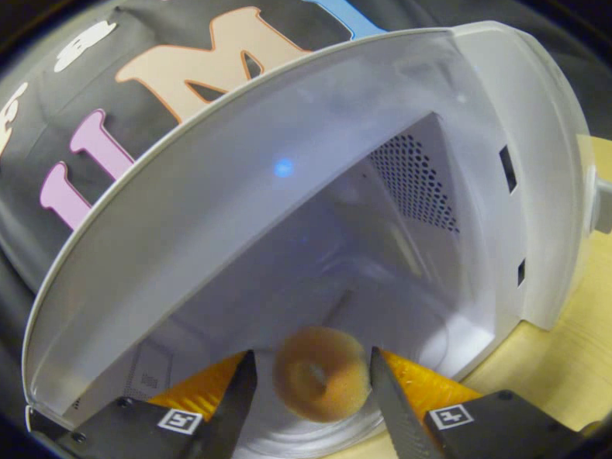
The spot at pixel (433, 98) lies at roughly 6.0 centimetres from the camera.
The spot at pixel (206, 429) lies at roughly 5.0 centimetres from the camera.
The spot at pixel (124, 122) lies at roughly 36.1 centimetres from the camera.
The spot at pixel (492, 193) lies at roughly 8.0 centimetres from the camera.
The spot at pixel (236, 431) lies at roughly 6.8 centimetres from the camera.
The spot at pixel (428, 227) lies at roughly 12.8 centimetres from the camera.
